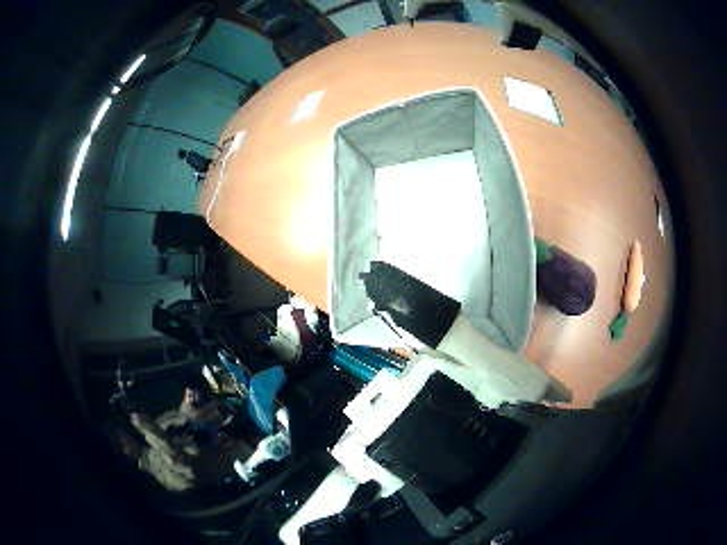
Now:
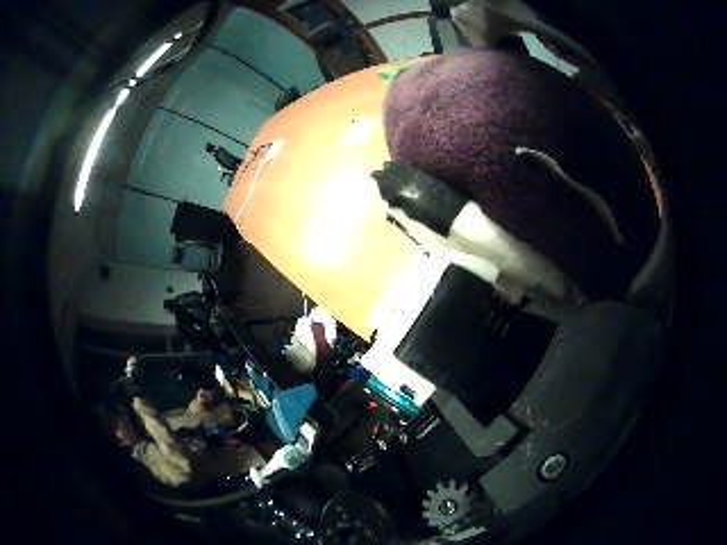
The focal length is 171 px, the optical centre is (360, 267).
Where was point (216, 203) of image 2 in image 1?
[192, 207]
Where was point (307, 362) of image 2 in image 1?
[293, 351]
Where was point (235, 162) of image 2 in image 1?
[206, 163]
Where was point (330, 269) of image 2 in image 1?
[284, 242]
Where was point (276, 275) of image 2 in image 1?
[254, 270]
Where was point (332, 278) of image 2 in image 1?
[286, 251]
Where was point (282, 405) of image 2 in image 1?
[256, 393]
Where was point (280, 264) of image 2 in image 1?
[244, 249]
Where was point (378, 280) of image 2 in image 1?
[327, 244]
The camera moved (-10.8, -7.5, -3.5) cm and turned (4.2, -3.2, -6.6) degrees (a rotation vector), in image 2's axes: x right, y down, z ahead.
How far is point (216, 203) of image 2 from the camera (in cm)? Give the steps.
In image 1: (192, 207)
Lens distortion: too large to triangulate
Depth ≈ 406.5 cm
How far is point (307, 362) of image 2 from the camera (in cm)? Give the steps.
In image 1: (293, 351)
Lens distortion: too large to triangulate
Depth ≈ 112.3 cm
